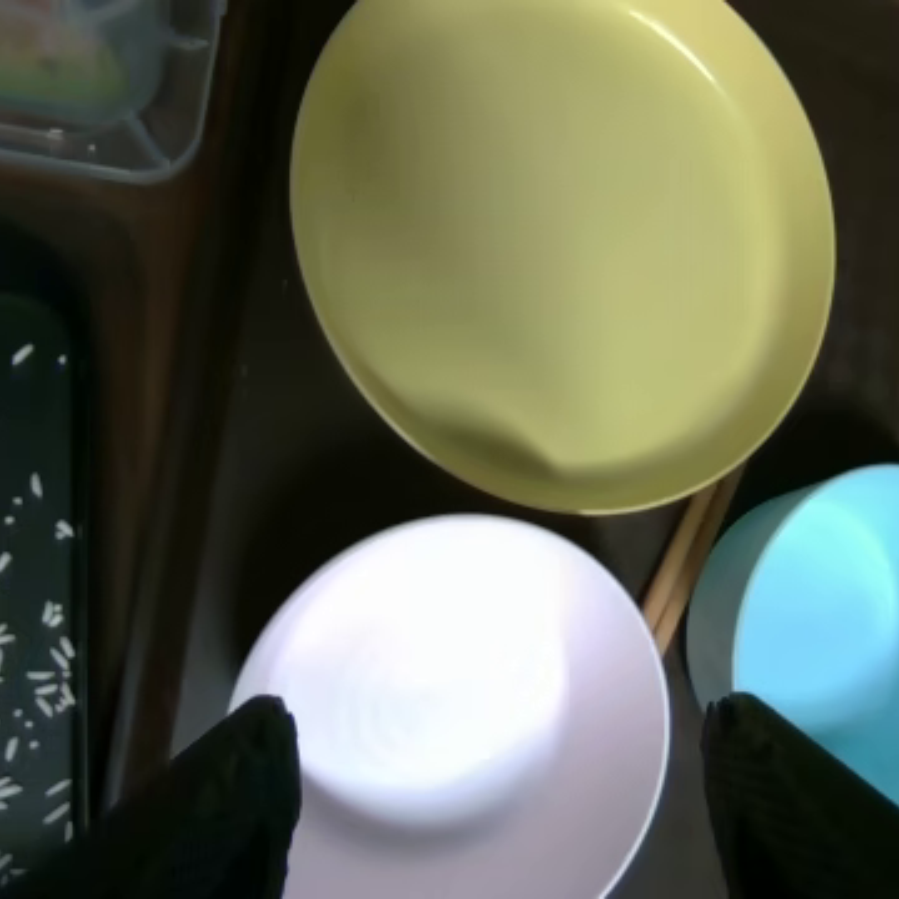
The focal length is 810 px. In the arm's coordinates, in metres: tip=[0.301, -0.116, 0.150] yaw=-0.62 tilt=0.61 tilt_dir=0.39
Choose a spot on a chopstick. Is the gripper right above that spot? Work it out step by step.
Chopstick: pixel (692, 540)
Spot straight below the gripper: (329, 605)
Error right in the picture ~ 0.131 m
Error up in the picture ~ 0.013 m
Picture right, in the arm's axes = (cos(yaw), sin(yaw)) = (cos(-0.62), sin(-0.62)) = (0.814, -0.581)
Picture up, in the arm's axes = (-sin(yaw), cos(yaw)) = (0.581, 0.814)
Move = error right * picture right + error up * picture up = 0.131 * (0.814, -0.581) + 0.013 * (0.581, 0.814) = (0.114, -0.066) m
New position = tip + move = (0.301, -0.116) + (0.114, -0.066) = (0.415, -0.182) m
Length of the move = sqrt(0.114**2 + (-0.066)**2) = 0.132 m
Lined up (within 0.02 m)? 0.132 >= 0.02, so no
